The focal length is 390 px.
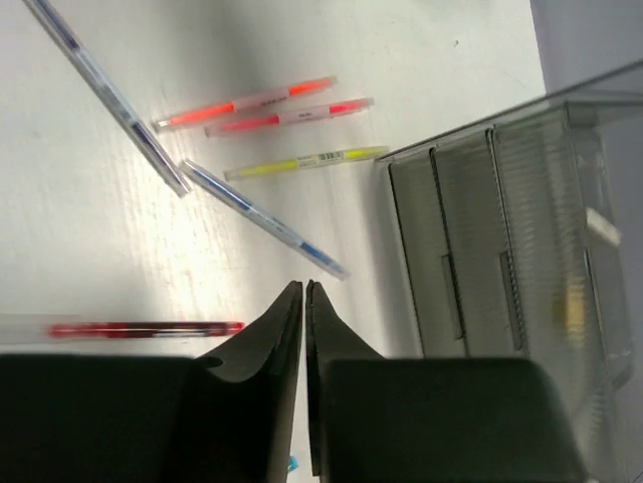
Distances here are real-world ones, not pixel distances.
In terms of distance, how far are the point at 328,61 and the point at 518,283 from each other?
0.755ft

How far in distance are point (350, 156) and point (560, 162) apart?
157mm

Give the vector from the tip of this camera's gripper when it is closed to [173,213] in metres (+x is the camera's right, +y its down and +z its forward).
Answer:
(-0.091, -0.039, 0.108)

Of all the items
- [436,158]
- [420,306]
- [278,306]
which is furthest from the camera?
[420,306]

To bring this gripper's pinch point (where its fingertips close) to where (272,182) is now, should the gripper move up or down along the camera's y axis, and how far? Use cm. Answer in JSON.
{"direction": "up", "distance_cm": 6.5}

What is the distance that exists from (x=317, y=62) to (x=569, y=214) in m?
0.221

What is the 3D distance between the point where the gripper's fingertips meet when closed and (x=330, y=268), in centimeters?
16.8

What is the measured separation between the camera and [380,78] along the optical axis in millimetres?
358

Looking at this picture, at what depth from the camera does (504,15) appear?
468 millimetres

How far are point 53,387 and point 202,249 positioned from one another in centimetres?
24.0

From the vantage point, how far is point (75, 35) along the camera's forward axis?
0.233 meters

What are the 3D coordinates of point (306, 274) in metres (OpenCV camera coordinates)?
(-0.012, 0.021, 0.307)

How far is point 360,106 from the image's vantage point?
0.342 meters

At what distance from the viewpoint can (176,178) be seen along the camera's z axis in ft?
0.849

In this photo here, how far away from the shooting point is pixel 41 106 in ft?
0.730

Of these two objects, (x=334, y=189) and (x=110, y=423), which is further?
(x=334, y=189)

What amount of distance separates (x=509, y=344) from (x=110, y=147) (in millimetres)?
298

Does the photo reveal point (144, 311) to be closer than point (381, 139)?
Yes

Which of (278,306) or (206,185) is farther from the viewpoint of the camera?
(206,185)

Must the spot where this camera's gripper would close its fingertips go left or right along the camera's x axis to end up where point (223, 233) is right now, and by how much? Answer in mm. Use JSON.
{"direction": "left", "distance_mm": 62}

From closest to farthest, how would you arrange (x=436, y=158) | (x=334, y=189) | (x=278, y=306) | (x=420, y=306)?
1. (x=278, y=306)
2. (x=436, y=158)
3. (x=334, y=189)
4. (x=420, y=306)

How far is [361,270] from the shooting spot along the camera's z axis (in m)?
0.334

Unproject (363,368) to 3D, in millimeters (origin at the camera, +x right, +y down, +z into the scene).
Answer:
(4, 11, 34)

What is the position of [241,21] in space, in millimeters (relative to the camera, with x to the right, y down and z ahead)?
(-60, -168, 290)

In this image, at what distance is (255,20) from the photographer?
296 mm

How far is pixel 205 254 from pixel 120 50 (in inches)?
5.47

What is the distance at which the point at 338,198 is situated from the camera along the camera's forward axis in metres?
0.326
